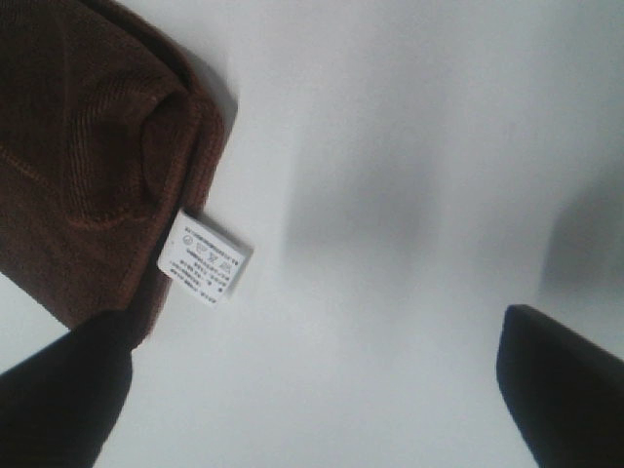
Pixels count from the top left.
### Camera distance of point (457, 423)?
[A] 29.1 cm
[B] 16.7 cm
[B]

### Depth ordering question: point (504, 210) in front of point (81, 266) relative to the camera?
[A] No
[B] Yes
[B]

### What's the as-the-crow-flies distance from point (588, 447) to point (81, 266)?
[A] 4.6 cm
[B] 9.3 cm
[C] 18.7 cm
[C]

### please estimate depth for point (65, 34)
[A] 9.4 cm
[B] 18.1 cm
[C] 34.8 cm
[D] 4.9 cm
[B]

### Camera-wise, point (312, 15) or point (289, 312), which is closer?
[A] point (312, 15)
[B] point (289, 312)
[A]

### How far off is point (588, 447) from whoever took this picture?
[A] 5.6 cm
[B] 8.7 cm
[B]

